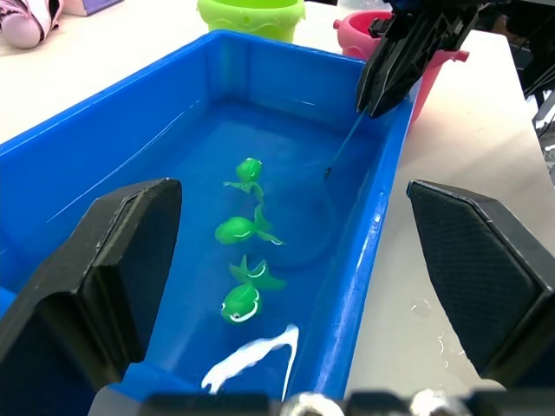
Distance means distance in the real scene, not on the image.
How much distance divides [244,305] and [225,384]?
0.124 feet

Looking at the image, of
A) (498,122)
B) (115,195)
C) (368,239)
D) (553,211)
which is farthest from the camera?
(498,122)

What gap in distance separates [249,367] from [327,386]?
0.074 m

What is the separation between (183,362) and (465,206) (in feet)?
0.465

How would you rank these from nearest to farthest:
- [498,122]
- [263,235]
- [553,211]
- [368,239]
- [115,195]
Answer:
1. [115,195]
2. [368,239]
3. [263,235]
4. [553,211]
5. [498,122]

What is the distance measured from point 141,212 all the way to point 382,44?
0.724 feet

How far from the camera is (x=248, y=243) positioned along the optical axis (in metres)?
0.207

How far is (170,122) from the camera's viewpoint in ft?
0.891

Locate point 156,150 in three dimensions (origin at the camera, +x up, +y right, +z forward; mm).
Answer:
(44, -93, 261)

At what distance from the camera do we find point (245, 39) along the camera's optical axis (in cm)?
30.0

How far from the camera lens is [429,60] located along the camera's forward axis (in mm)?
226

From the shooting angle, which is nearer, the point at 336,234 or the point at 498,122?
the point at 336,234

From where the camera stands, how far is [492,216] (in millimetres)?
68

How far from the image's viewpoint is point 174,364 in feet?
0.521

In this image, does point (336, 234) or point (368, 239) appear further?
point (336, 234)

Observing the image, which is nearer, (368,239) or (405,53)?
(368,239)

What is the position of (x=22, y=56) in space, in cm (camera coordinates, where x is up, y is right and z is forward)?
(19.1, -32.4, 42.6)

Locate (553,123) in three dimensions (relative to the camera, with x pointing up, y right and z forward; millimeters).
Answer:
(340, 1123, 1363)

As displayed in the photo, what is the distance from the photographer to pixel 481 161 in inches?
12.70

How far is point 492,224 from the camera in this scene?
2.61 inches

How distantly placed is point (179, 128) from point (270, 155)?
0.079 m

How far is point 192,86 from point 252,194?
0.390 feet

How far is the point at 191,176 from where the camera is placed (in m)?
0.253
